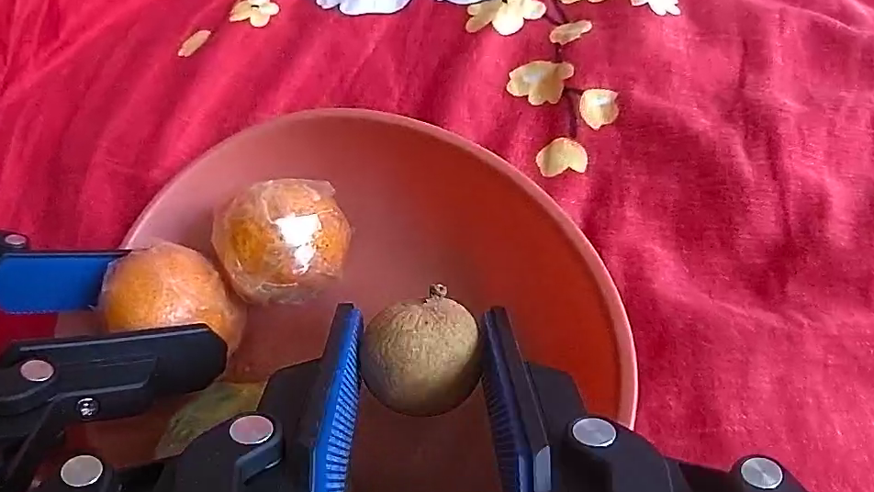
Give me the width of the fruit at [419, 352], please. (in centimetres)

~2.5cm.

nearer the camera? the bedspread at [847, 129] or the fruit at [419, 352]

The fruit.

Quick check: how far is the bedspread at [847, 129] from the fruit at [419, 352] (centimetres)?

~15.1cm.

